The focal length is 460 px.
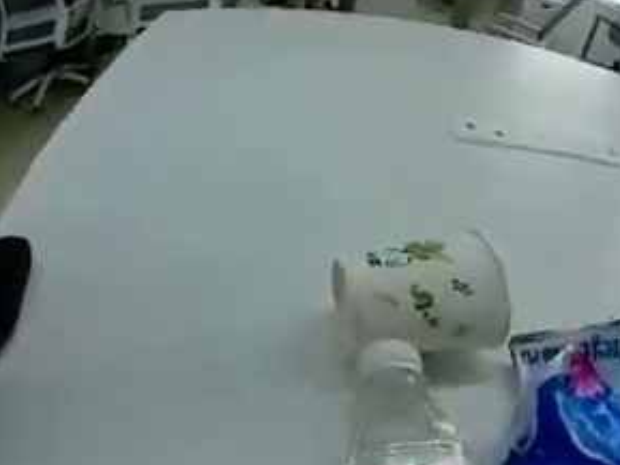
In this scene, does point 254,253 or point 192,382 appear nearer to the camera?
point 192,382

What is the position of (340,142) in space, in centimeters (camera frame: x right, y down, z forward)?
(2.6, -8.8, 43.6)

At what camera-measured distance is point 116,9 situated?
3.039m

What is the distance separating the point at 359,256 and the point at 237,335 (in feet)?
0.280

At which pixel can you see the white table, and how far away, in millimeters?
(260,127), 452 millimeters

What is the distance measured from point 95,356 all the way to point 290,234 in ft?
0.518

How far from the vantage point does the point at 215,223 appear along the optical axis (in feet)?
1.087

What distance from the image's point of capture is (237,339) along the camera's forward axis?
25.3 cm

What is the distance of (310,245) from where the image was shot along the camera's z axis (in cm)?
31.8

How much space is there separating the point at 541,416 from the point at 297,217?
223 mm

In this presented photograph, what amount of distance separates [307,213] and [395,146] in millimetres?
145

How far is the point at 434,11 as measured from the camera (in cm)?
396.9

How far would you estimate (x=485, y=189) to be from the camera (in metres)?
0.396

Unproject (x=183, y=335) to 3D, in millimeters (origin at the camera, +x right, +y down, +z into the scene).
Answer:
(-76, 56, 253)

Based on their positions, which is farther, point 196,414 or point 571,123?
point 571,123

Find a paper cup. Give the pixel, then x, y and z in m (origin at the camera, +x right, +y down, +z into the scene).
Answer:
(425, 290), at (0.056, 0.028, 0.214)

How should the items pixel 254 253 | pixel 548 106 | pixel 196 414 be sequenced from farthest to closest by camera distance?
pixel 548 106
pixel 254 253
pixel 196 414

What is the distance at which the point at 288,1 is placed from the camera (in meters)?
2.639

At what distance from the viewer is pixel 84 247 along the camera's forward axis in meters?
0.308
